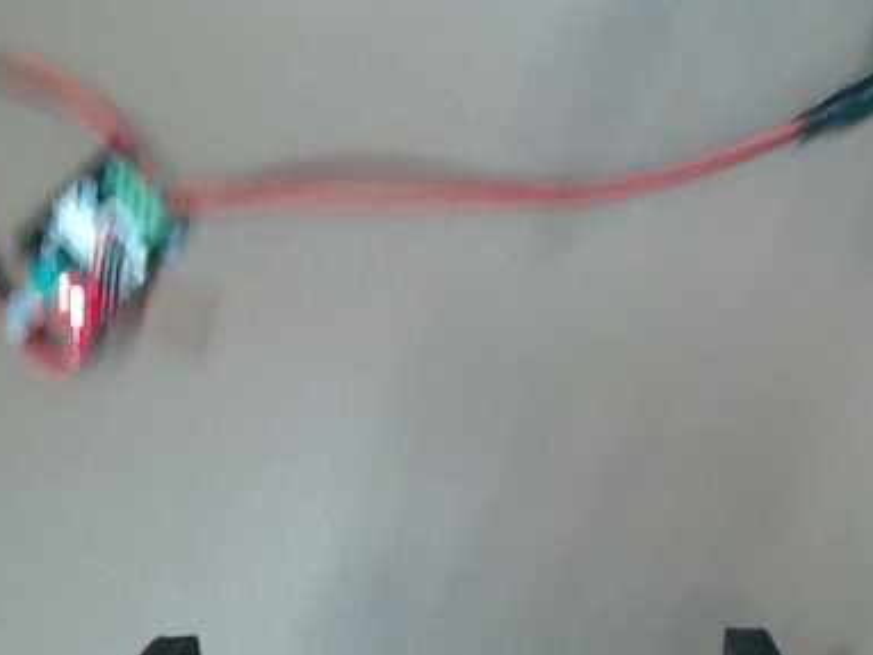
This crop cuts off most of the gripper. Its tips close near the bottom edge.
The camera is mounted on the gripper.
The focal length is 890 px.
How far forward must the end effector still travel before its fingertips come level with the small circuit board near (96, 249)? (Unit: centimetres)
Still 11.1 cm.

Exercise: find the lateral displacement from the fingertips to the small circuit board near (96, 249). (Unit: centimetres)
Roughly 12.0 cm left for the small circuit board near (96, 249).

